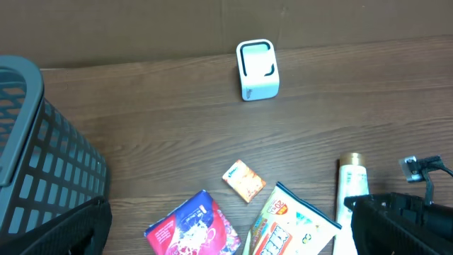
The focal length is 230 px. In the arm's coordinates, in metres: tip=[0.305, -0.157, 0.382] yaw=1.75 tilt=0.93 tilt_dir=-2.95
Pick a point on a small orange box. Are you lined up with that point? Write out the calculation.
Small orange box: pixel (243, 180)
Spot straight below the gripper: (227, 236)
Offset right in the image ≈ 0.032 m
Offset up in the image ≈ 0.106 m
Image right, in the arm's axes = (cos(yaw), sin(yaw)) = (cos(1.75), sin(1.75)) = (-0.178, 0.984)
Image up, in the arm's axes = (-sin(yaw), cos(yaw)) = (-0.984, -0.178)
Move = offset right × image right + offset up × image up = 0.032 × (-0.178, 0.984) + 0.106 × (-0.984, -0.178) = (-0.110, 0.013) m
Target = tip + move = (0.305, -0.157) + (-0.110, 0.013) = (0.195, -0.144) m
Distance to move = √((-0.110)² + 0.013²) = 0.111 m
Lined up (within 0.02 m)? 0.111 ≥ 0.02, so no
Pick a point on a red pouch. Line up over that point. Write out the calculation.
Red pouch: pixel (195, 227)
Spot straight below the gripper: (227, 236)
Offset right in the image ≈ -0.056 m
Offset up in the image ≈ 0.014 m
Image right, in the arm's axes = (cos(yaw), sin(yaw)) = (cos(1.75), sin(1.75)) = (-0.178, 0.984)
Image up, in the arm's axes = (-sin(yaw), cos(yaw)) = (-0.984, -0.178)
Move = offset right × image right + offset up × image up = -0.056 × (-0.178, 0.984) + 0.014 × (-0.984, -0.178) = (-0.004, -0.058) m
Target = tip + move = (0.305, -0.157) + (-0.004, -0.058) = (0.301, -0.215) m
Distance to move = √((-0.004)² + (-0.058)²) = 0.058 m
Already lined up (within 0.02 m)? 0.058 ≥ 0.02, so no
